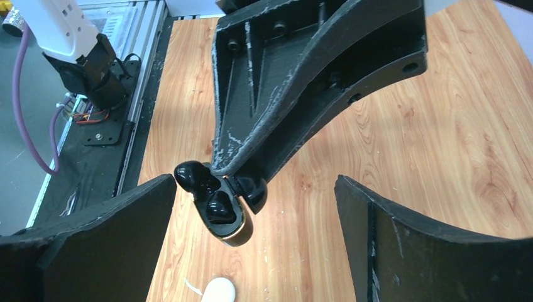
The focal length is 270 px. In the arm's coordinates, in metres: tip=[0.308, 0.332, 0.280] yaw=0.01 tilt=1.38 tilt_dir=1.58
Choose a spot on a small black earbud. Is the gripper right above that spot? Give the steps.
Small black earbud: pixel (220, 215)
Spot straight below the gripper: (253, 182)
Offset right in the image ≈ -0.016 m
Offset up in the image ≈ -0.020 m
Image right, in the arm's axes = (cos(yaw), sin(yaw)) = (cos(0.01), sin(0.01)) = (1.000, 0.010)
Image up, in the arm's axes = (-sin(yaw), cos(yaw)) = (-0.010, 1.000)
Move = offset right * image right + offset up * image up = -0.016 * (1.000, 0.010) + (-0.020) * (-0.010, 1.000) = (-0.016, -0.020) m
Target = tip + move = (0.308, 0.332) + (-0.016, -0.020) = (0.292, 0.312) m
Distance to move = sqrt((-0.016)^2 + (-0.020)^2) = 0.026 m
Lined up (within 0.02 m)? 0.026 >= 0.02, so no
